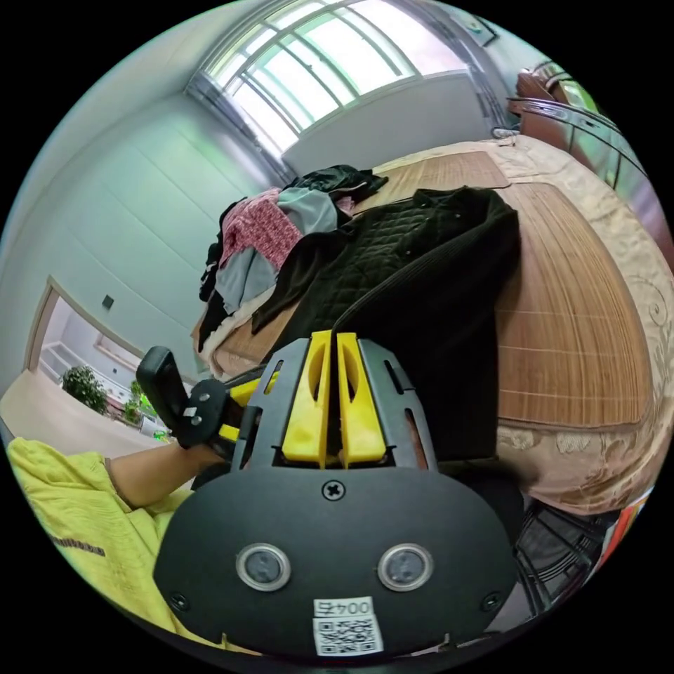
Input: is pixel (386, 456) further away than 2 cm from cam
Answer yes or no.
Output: yes
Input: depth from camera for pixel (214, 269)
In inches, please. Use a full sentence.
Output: Along the camera's viewing axis, pixel (214, 269) is 36.1 in out.
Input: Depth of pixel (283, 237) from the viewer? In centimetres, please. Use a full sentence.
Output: From where the picture was taken, pixel (283, 237) is about 72.8 cm away.
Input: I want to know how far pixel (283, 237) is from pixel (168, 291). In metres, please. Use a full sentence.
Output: Taking depth into account, pixel (283, 237) and pixel (168, 291) are 1.720 m apart.
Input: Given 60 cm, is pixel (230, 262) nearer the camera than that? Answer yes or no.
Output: no
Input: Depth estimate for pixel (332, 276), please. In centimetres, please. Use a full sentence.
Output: Pixel (332, 276) lies at roughly 58.0 cm from the camera.
